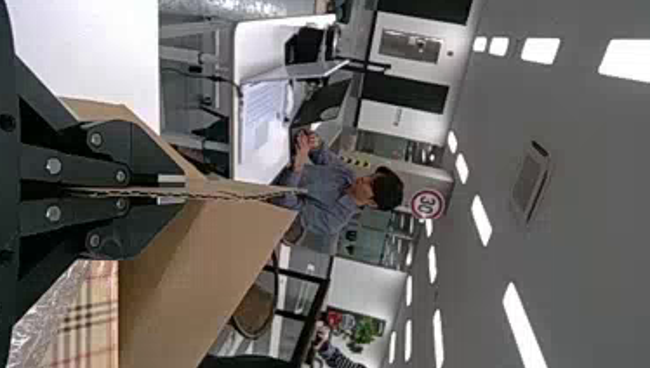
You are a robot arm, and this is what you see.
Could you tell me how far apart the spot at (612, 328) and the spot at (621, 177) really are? 1.0m
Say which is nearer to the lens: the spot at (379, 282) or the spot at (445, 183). the spot at (445, 183)
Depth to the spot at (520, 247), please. 4.0m
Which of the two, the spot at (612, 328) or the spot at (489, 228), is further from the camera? the spot at (489, 228)
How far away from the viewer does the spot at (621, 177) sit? 2.6m
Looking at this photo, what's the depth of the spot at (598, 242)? 2.7m
